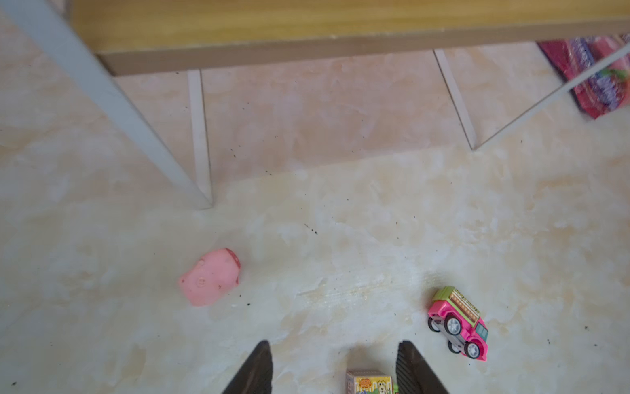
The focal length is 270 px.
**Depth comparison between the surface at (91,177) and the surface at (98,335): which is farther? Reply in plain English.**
It would be the surface at (91,177).

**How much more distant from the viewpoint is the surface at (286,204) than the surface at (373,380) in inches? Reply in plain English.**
My estimate is 2.4 in.

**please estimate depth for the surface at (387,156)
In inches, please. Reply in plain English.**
Roughly 10.9 in from the viewpoint.

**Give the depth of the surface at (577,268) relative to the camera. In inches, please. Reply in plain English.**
It's roughly 10.1 in from the lens.

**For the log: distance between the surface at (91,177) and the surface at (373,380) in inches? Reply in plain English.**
My estimate is 10.9 in.

